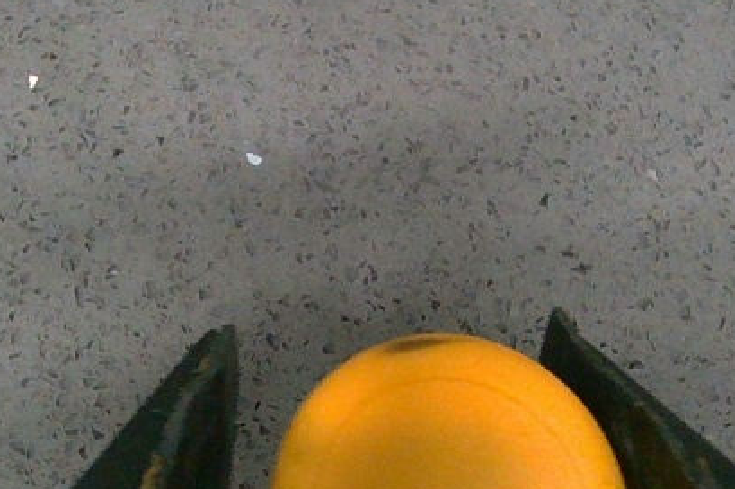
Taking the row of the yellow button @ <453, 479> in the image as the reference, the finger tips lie above it.
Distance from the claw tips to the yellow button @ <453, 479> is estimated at 3.1 cm.
